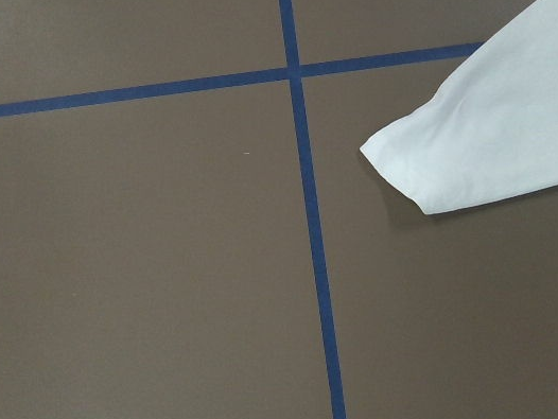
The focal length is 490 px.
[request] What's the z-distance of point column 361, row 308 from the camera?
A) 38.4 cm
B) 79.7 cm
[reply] A) 38.4 cm
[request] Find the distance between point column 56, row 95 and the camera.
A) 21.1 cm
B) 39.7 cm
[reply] B) 39.7 cm
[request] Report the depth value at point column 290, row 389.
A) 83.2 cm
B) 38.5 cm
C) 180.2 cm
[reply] B) 38.5 cm
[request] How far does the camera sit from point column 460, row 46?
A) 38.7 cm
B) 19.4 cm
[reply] A) 38.7 cm
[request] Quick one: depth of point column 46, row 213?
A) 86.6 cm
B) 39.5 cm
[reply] B) 39.5 cm
